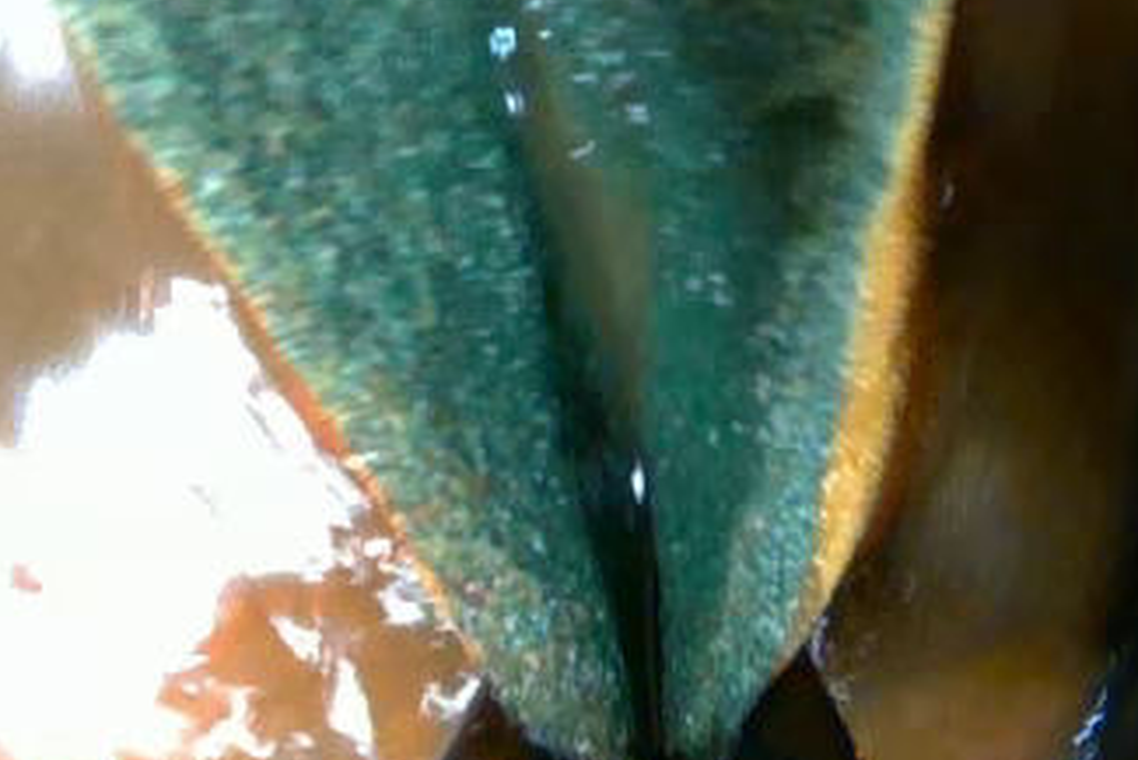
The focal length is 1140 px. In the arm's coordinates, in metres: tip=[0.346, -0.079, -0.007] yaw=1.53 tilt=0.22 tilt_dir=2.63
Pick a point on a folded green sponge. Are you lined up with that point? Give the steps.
Folded green sponge: pixel (558, 134)
Where the gripper would land: (648, 611)
Error right in the image ≈ -0.007 m
Error up in the image ≈ 0.042 m
Image right, in the arm's axes = (cos(yaw), sin(yaw)) = (cos(1.53), sin(1.53)) = (0.041, 0.999)
Image up, in the arm's axes = (-sin(yaw), cos(yaw)) = (-0.999, 0.041)
Move = error right × image right + error up × image up = -0.007 × (0.041, 0.999) + 0.042 × (-0.999, 0.041) = (-0.042, -0.005) m
Target = tip + move = (0.346, -0.079) + (-0.042, -0.005) = (0.304, -0.084) m
Distance to move = √((-0.042)² + (-0.005)²) = 0.042 m
Lined up (within 0.02 m)? 0.042 ≥ 0.02, so no
